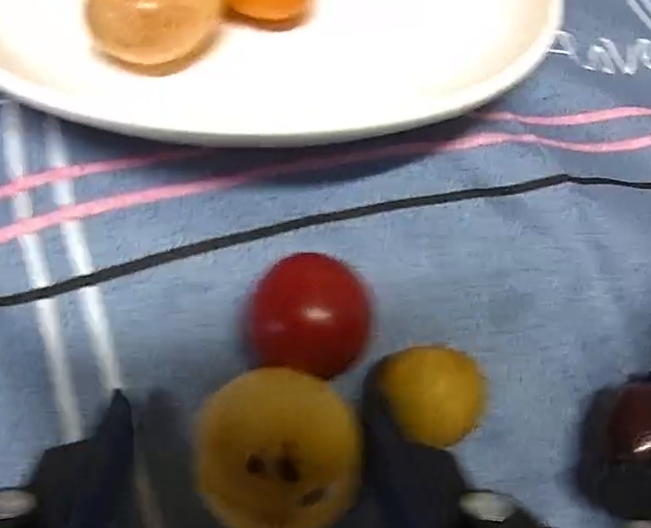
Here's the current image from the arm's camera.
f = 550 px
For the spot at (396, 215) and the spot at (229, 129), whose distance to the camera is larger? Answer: spot at (396, 215)
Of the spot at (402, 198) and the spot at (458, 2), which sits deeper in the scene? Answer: spot at (458, 2)
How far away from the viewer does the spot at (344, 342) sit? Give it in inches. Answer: 5.0
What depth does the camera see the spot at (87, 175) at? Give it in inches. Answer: 5.8
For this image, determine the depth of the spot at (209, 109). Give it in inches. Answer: 6.3
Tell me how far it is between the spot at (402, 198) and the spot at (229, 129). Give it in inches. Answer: 2.4
